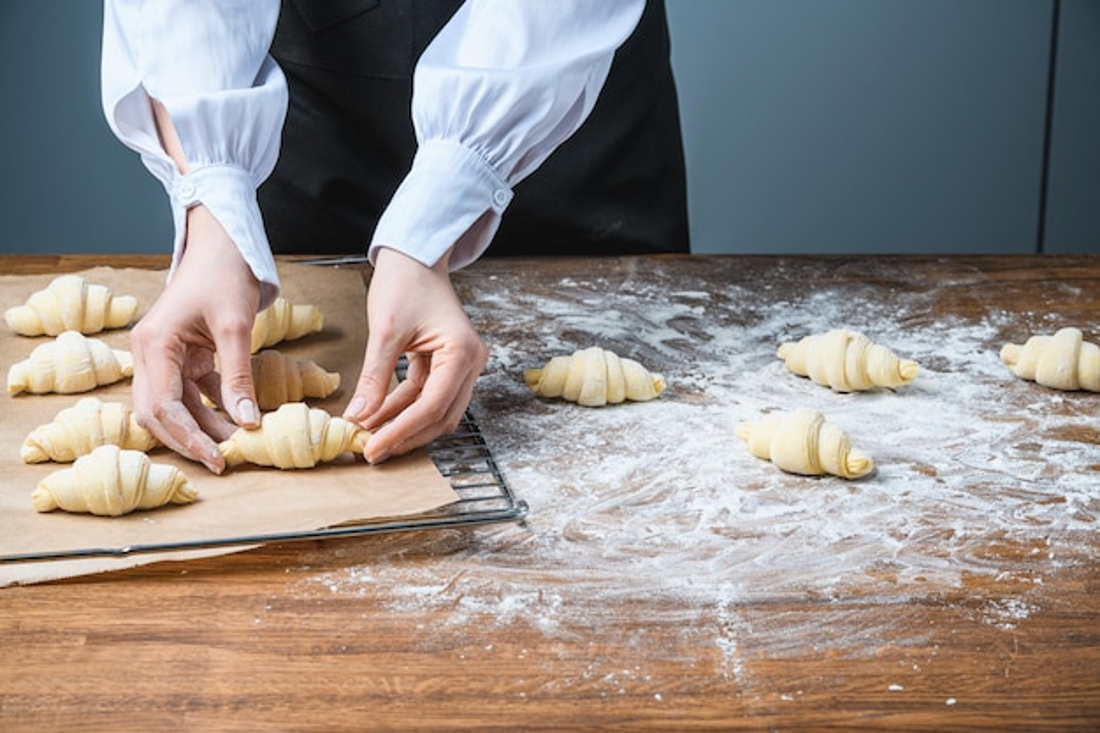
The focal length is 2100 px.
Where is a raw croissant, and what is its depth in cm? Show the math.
Pixel: (113, 484)
Edge pixels: (34, 491), (190, 482)
Span in pixels = √((190 - 34)² + (491 - 482)²) = 156 px
True span ≈ 9.7 cm
Depth = focal length × true span / span in pixels = 2100 × 9.7 / 156 = 130.6 cm
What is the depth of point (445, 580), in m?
1.26
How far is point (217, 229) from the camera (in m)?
1.45
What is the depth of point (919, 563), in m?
1.29
